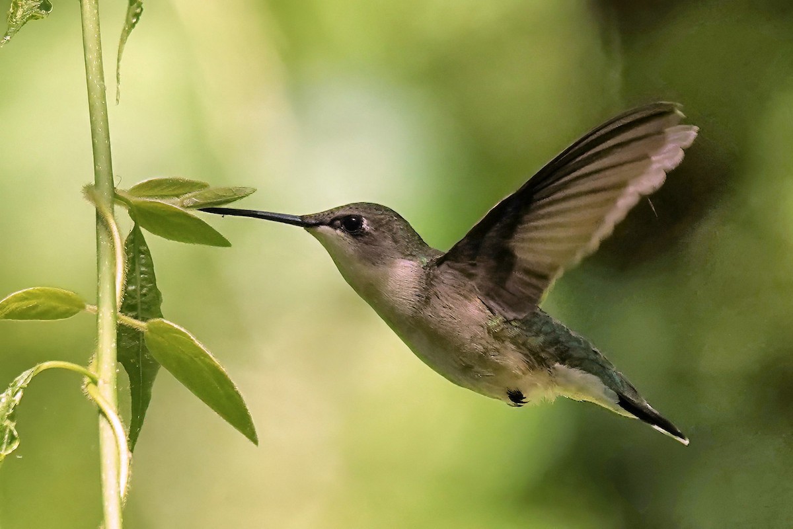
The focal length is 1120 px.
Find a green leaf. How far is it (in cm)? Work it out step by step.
Pixel: (134, 338)
Opposite edges: (132, 449), (139, 227)
Span in pixels = sqrt((139 - 132)^2 + (449 - 227)^2) = 222 px
Physical span ≈ 3.3 cm
Distance = focal length * physical span / span in pixels = 1120 * 3.3 / 222 = 16.6 cm
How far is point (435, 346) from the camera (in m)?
0.206
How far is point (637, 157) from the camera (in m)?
0.191
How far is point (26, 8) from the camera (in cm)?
15.9
